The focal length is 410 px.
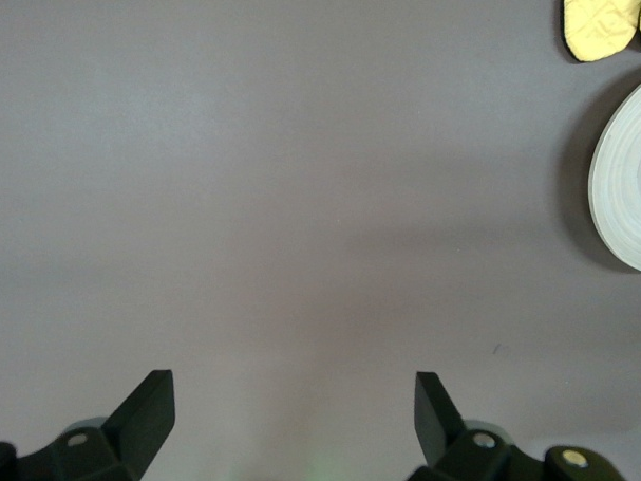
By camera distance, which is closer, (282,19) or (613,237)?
(282,19)

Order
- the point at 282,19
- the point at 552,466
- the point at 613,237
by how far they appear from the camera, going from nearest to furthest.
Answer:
the point at 552,466, the point at 282,19, the point at 613,237

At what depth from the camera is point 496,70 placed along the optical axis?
538mm

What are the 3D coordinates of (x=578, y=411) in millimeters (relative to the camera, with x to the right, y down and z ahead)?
(428, 284, 673)

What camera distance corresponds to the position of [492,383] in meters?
0.654

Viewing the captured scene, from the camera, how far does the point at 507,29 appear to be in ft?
1.727

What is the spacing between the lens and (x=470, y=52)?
532 mm

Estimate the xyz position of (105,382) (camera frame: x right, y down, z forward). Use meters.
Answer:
(-0.334, 0.220, 0.629)

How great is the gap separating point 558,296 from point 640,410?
0.874 feet

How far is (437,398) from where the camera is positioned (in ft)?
0.421

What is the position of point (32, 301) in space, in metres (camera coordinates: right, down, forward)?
(-0.422, 0.090, 0.594)

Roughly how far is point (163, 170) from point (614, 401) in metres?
0.796

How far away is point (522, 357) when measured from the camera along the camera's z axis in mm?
645

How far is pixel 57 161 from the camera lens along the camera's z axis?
54.7cm

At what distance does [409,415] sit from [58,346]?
0.557m

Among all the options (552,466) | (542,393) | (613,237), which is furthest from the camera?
(542,393)

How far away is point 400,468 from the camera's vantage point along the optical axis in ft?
2.257

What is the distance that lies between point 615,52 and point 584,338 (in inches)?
16.37

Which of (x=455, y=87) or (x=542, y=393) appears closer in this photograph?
(x=455, y=87)

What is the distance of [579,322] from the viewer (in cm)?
63.4

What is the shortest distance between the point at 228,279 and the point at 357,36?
0.373m

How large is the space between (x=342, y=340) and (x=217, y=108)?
379 mm

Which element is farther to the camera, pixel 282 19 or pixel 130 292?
pixel 130 292
